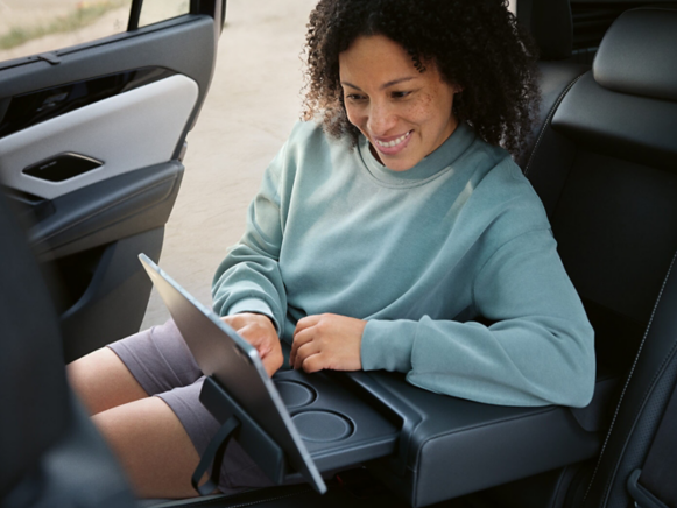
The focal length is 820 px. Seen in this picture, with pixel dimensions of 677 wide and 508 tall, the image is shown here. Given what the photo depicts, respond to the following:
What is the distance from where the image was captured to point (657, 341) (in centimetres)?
117

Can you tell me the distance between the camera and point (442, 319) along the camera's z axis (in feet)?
4.14

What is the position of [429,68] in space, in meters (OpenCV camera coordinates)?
(0.14, -0.29, 1.26)

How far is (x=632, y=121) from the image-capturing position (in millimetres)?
1363

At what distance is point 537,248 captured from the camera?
116cm

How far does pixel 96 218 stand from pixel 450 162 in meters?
0.92

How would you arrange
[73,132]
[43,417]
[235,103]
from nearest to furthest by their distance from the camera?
[43,417] → [73,132] → [235,103]

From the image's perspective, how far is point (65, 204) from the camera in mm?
1853

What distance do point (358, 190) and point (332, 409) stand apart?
1.43 ft

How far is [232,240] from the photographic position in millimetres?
3276

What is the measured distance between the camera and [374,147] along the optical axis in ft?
4.51

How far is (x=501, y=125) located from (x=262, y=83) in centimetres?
408

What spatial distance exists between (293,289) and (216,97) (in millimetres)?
3766

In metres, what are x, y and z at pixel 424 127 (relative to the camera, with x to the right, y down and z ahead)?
(0.14, -0.20, 1.28)

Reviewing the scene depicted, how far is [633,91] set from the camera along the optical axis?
53.4 inches

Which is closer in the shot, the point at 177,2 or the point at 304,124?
the point at 304,124

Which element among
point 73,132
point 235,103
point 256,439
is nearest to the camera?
point 256,439

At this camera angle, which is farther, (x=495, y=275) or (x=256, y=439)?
(x=495, y=275)

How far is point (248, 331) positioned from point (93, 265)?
0.85 meters

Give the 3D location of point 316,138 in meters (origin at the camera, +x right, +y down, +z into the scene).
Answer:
(-0.04, -0.21, 1.47)

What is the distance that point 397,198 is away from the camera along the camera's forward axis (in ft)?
4.38

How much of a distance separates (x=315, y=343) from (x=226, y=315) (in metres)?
0.22
